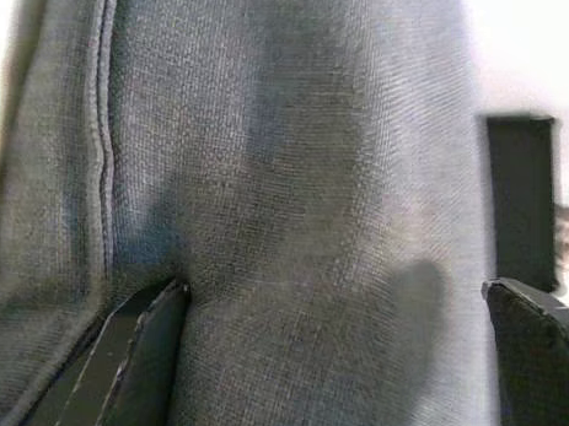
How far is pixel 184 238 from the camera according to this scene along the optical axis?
0.10 m

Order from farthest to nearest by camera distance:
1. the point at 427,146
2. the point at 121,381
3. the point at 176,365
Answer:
the point at 427,146, the point at 176,365, the point at 121,381

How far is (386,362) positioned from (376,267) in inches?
0.71

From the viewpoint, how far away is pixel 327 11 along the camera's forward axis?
4.22 inches

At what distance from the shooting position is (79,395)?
7.0 cm

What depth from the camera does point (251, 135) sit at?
0.11 meters

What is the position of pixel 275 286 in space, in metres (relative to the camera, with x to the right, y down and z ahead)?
(-0.002, 0.014, 0.098)

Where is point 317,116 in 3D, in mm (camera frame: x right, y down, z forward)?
(7, -20, 105)

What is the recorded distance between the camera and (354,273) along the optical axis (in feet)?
0.31

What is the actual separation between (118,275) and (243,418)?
0.121 feet

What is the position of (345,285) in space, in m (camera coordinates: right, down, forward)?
(0.012, 0.014, 0.095)

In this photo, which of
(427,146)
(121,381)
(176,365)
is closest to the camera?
(121,381)

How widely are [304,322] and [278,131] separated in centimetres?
4.0

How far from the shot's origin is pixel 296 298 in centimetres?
9.5

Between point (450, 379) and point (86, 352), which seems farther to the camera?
point (450, 379)

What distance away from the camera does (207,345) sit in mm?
94

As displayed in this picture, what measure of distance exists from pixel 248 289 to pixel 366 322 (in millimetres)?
24

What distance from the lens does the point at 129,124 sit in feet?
0.34

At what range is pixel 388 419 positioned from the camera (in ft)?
0.30

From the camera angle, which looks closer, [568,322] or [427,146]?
[568,322]

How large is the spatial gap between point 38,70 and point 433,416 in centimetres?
10.4

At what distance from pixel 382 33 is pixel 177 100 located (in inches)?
1.80
